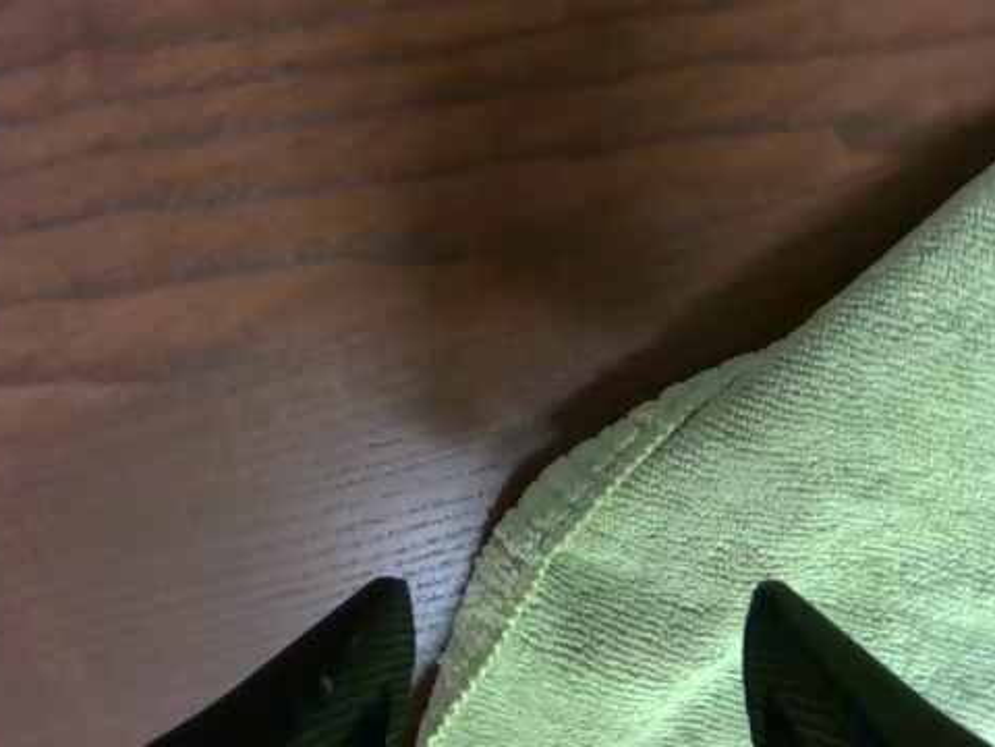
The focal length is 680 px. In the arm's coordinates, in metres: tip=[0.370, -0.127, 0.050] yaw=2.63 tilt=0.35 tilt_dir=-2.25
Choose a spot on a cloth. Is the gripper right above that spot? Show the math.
Cloth: pixel (952, 463)
Going straight down, the gripper lands at: (554, 506)
Offset right in the picture ≈ 0.093 m
Offset up in the picture ≈ 0.008 m
Picture right, in the arm's axes = (cos(yaw), sin(yaw)) = (cos(2.63), sin(2.63)) = (-0.872, 0.490)
Picture up, in the arm's axes = (-sin(yaw), cos(yaw)) = (-0.490, -0.872)
Move = offset right × picture right + offset up × picture up = 0.093 × (-0.872, 0.490) + 0.008 × (-0.490, -0.872) = (-0.085, 0.039) m
Goal = tip + move = (0.370, -0.127) + (-0.085, 0.039) = (0.285, -0.088) m
Length of the move = √((-0.085)² + 0.039²) = 0.094 m
Lined up (within 0.02 m)? 0.094 ≥ 0.02, so no
